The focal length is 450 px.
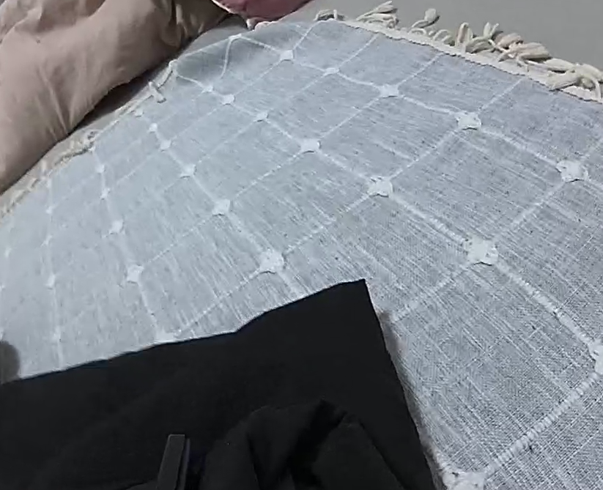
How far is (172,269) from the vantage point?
0.864ft

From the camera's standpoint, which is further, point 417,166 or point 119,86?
point 119,86

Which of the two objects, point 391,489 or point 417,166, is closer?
point 391,489

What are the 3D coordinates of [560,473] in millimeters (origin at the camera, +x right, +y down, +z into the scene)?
(88, 67, 115)

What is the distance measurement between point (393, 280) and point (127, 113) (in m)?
0.445

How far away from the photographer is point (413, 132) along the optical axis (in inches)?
10.15

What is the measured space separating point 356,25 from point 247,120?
0.151 meters

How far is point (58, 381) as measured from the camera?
20.5cm

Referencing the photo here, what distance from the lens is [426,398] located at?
153 mm

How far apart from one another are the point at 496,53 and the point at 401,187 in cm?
15.2

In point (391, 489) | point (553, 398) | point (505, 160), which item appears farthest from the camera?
point (505, 160)

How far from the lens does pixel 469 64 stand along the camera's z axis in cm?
28.6

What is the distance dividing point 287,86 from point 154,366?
0.263m

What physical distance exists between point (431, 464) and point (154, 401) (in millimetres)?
113

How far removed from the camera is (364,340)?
165mm

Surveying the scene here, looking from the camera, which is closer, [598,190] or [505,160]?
[598,190]

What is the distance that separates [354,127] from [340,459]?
0.217m

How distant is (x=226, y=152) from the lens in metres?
0.332

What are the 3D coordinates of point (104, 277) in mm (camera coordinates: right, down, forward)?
(-136, 20, 292)

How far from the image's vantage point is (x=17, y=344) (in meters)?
0.285

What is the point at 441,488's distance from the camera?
12.8cm

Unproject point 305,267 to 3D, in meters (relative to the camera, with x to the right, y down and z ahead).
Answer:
(0.002, 0.011, 0.221)

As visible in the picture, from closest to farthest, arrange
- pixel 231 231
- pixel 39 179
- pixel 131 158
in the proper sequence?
pixel 231 231, pixel 131 158, pixel 39 179
